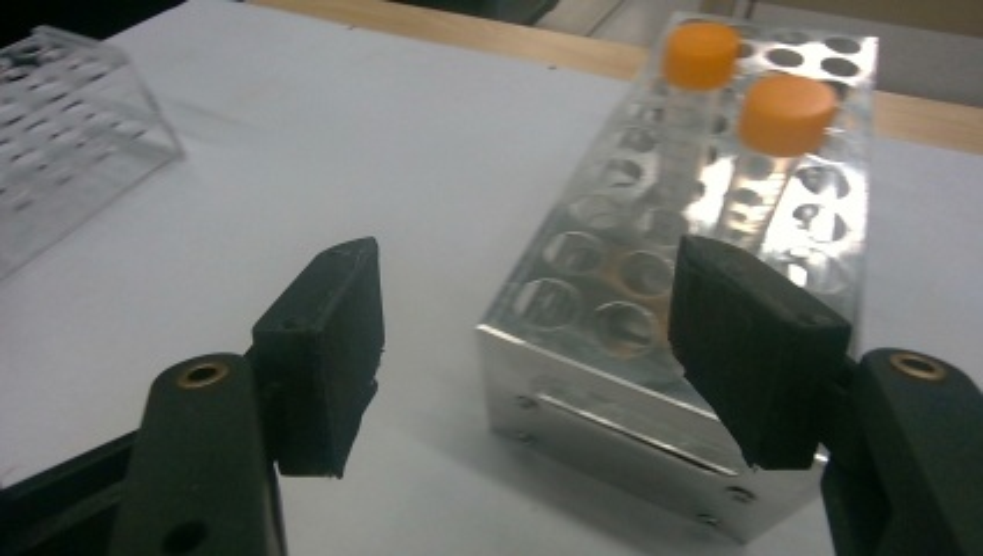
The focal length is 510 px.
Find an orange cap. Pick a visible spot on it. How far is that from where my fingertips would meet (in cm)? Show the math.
Where the fingertips would meet: at (530, 307), depth ≈ 11.2 cm
Orange cap: at (789, 103), depth ≈ 12.0 cm
Forward = object depth − fingertip depth = 12.0 − 11.2 = 0.8 cm
Right of the fingertips ≈ 6.3 cm
Down from the fingertips ≈ -4.8 cm
Straight-line distance = √(forward² + right² + down²) = √(0.8² + 6.3² + (-4.8)²) = 8.0 cm
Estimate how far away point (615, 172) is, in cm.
19.5
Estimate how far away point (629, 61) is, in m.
0.435
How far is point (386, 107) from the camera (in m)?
0.367
